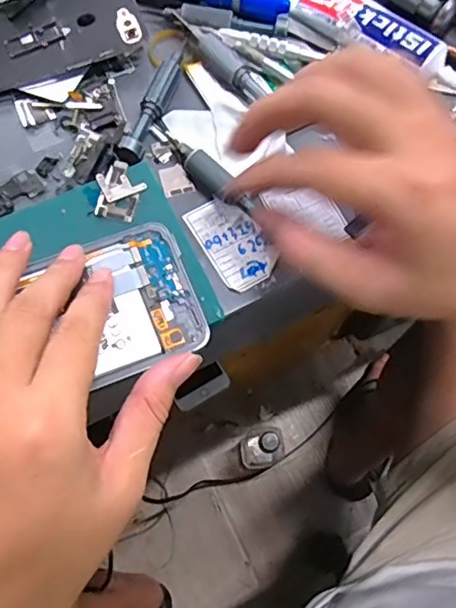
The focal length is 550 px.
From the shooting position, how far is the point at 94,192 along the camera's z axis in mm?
315

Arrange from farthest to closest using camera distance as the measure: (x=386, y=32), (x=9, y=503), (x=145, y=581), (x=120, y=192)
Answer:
(x=145, y=581) → (x=386, y=32) → (x=120, y=192) → (x=9, y=503)

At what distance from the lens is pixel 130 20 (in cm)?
35.5

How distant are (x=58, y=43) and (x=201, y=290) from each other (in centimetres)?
19.8

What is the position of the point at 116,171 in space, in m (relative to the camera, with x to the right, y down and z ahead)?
(-0.065, -0.078, 0.320)

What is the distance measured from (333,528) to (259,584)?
155 millimetres

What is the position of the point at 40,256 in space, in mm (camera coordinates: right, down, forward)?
(-102, -26, 298)

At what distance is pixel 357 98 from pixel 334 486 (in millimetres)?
852

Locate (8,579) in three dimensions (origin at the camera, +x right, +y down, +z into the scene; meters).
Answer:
(-0.082, 0.103, 0.205)

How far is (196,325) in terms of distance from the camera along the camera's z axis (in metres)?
0.289

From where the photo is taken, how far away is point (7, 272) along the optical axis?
0.255 metres

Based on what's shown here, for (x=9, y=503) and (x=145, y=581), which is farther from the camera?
(x=145, y=581)

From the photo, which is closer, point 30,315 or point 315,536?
point 30,315

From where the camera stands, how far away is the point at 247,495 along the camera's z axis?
961 mm

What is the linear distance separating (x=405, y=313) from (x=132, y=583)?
73.3 cm

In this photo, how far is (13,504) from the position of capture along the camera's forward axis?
0.203 m

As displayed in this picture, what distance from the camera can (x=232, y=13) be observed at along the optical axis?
1.200 feet

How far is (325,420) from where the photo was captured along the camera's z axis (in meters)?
1.015

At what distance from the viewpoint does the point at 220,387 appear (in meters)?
0.706

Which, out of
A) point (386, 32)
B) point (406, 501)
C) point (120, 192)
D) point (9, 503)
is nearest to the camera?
point (9, 503)

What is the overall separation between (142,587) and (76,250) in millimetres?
732

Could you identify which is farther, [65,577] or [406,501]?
[406,501]

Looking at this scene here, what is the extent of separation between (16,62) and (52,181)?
0.090 meters
